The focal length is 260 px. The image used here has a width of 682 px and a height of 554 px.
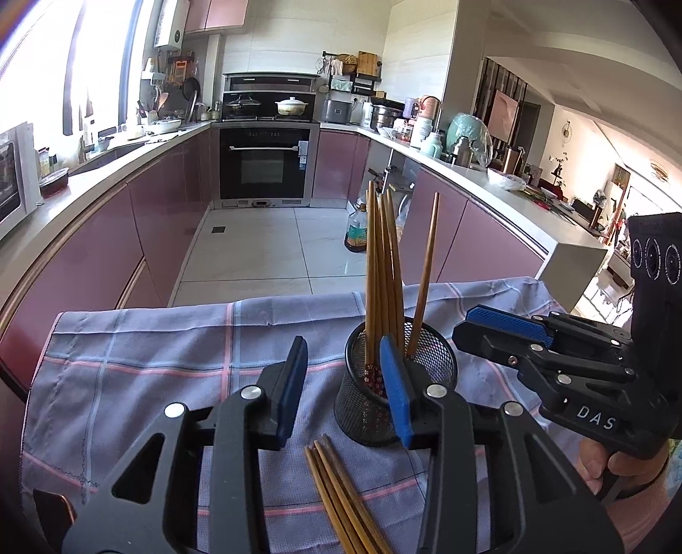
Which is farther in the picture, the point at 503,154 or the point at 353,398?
the point at 503,154

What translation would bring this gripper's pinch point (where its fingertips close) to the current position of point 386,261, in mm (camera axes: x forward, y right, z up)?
(77, 35, 46)

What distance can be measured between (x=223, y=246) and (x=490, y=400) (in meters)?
1.798

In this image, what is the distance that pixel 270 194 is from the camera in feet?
7.252

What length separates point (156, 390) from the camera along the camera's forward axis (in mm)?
201

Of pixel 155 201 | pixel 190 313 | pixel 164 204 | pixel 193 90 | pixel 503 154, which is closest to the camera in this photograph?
pixel 190 313

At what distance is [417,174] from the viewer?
1.261m

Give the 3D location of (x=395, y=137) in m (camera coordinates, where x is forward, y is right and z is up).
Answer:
(1.625, 0.364, 0.964)

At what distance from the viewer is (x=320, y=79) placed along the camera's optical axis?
2.038 meters

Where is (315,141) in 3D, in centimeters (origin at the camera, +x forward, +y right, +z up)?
(197.7, -23.2, 112.0)

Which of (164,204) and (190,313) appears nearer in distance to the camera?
(190,313)

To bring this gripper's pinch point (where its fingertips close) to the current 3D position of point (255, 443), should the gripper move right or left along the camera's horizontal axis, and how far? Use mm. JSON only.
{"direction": "left", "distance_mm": 27}

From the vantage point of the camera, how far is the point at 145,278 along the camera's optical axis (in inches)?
32.22

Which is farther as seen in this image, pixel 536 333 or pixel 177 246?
pixel 177 246

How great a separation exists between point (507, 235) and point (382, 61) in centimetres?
246.6

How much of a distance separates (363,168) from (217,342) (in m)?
2.093

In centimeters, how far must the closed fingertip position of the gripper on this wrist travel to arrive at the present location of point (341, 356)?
16.5

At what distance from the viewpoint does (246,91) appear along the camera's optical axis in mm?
1844

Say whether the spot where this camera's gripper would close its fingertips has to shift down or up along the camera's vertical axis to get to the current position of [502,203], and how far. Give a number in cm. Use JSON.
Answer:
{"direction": "up", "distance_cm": 27.4}

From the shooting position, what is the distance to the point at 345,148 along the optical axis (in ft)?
6.831

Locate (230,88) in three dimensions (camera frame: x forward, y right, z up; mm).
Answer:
(1847, -1063, 1775)

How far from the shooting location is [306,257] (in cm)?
174.4

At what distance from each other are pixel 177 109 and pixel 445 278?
255.6cm

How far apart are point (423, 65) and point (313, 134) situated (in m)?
1.073

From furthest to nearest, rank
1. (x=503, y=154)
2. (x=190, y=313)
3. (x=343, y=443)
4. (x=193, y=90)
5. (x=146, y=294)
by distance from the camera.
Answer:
(x=503, y=154) > (x=193, y=90) > (x=146, y=294) > (x=190, y=313) > (x=343, y=443)

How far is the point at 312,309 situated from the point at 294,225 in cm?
182.2

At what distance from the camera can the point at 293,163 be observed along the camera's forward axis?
2.070 metres
